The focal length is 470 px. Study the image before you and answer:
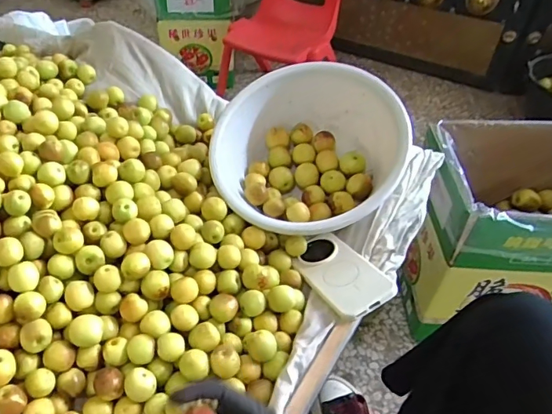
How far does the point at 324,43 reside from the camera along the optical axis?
1460 mm

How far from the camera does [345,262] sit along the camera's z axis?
0.648 meters

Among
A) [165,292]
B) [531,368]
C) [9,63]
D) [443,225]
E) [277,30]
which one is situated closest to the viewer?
[531,368]

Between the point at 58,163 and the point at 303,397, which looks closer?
the point at 303,397

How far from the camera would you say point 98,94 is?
784 mm

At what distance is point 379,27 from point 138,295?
1653 mm

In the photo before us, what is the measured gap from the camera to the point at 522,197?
1066 millimetres

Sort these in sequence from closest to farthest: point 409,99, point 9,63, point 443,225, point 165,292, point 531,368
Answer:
point 531,368
point 165,292
point 9,63
point 443,225
point 409,99

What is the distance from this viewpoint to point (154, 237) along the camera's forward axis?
0.602 m

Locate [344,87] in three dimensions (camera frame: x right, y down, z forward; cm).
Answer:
(10.9, -19.2, 77.0)

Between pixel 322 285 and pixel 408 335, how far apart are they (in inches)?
20.20

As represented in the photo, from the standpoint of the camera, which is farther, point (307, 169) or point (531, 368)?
point (307, 169)

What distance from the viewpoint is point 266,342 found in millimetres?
552

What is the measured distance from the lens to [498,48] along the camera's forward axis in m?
1.723

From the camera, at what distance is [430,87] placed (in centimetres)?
182.2

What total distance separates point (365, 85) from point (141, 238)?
1.330ft

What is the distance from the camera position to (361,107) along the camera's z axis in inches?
29.74

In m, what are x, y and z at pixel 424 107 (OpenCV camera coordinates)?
(0.512, -0.348, 1.691)

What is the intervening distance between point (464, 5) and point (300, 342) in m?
1.554

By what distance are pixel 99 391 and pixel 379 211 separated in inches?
17.22

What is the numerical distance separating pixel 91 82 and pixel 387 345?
0.808 meters

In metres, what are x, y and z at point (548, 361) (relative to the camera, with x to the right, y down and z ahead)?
(0.257, 0.147, 0.474)
